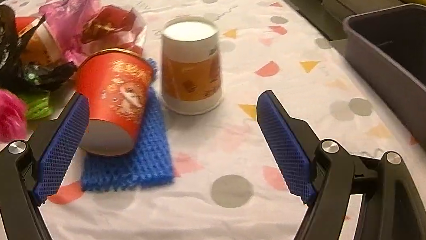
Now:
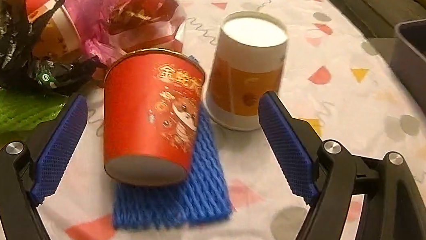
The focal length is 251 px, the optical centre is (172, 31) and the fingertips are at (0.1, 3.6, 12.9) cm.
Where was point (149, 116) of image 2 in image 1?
[102, 95]
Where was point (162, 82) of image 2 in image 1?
[114, 72]
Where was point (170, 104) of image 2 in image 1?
[119, 86]
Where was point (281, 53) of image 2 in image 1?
[212, 46]
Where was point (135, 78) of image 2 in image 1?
[94, 72]
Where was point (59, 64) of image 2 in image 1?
[42, 67]
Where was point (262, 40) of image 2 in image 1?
[193, 36]
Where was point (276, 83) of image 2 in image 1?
[213, 74]
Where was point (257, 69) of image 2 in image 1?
[189, 59]
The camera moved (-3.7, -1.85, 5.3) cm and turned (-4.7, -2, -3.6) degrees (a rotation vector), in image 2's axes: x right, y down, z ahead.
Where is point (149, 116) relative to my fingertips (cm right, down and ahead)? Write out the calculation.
Same point in image 1: (102, 95)
Lens distortion: small
Without the rotation = (102, 95) rotated by (4.7, 2, 3.6) degrees = (109, 69)
Shift in y = 69 − 116 = -47 px
Pixels from centre = 69 − 31 = 38 px
Depth = (focal length × move down − pixels from centre × move ahead) ÷ shift = (251 × (-1.85) − 38 × 5.3) ÷ (-47) = (-464.35 − 201.4) ÷ (-47) = -665.75 ÷ (-47) = 14.2 cm
Right of the camera ≈ -1.4 cm
Down from the camera ≈ 4.9 cm
From the fingertips = (right, down, depth) − fingertips = (-1.4, 4.9, 14.2) − (0.1, 3.6, 12.9) = (-1.5, 1.3, 1.3) cm
Would closing now pinch that exact spot? maybe
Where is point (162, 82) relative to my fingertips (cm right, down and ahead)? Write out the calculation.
Same point in image 1: (114, 72)
Lens distortion: small
Without the rotation = (114, 72) rotated by (4.7, 2, 3.6) degrees = (122, 48)
Shift in x = 122 − 162 = -40 px
Pixels from centre = 122 − 172 = -50 px
Depth = (focal length × move right − pixels from centre × move ahead) ÷ shift = (251 × (-3.7) − (-50) × 5.3) ÷ (-40) = (-928.7 − (-265)) ÷ (-40) = -663.7 ÷ (-40) = 16.6 cm
Right of the camera = (x − centre x) × depth ÷ focal length = (162 − 172) × 16.6 ÷ 251 = -0.7 cm
Down from the camera = (y − centre y) × depth ÷ focal length = (82 − 31) × 16.6 ÷ 251 = 3.4 cm
From the fingertips = (right, down, depth) − fingertips = (-0.7, 3.4, 16.6) − (0.1, 3.6, 12.9) = (-0.8, -0.2, 3.7) cm
Would closing now pinch that exact spot? no
